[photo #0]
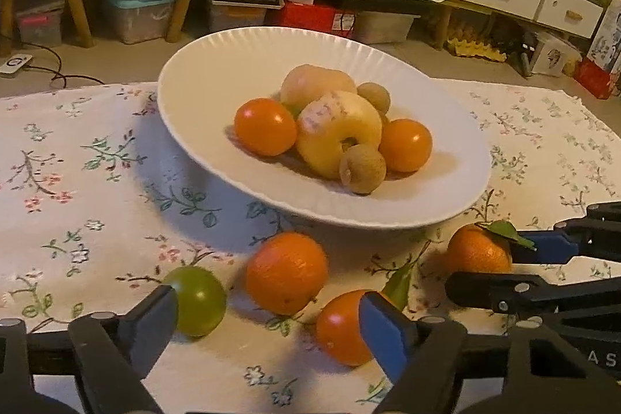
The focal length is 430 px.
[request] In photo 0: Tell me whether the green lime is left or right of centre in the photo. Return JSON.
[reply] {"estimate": "left"}
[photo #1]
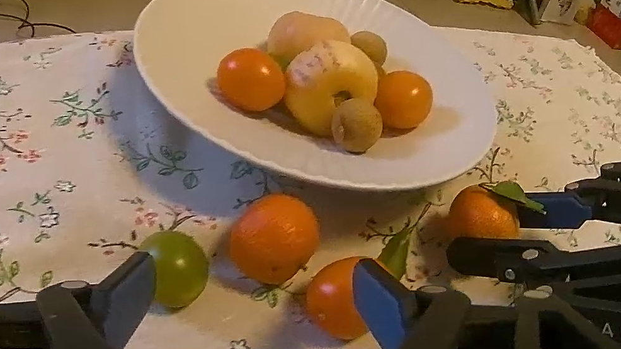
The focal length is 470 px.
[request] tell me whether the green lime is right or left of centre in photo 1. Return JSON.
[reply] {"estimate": "left"}
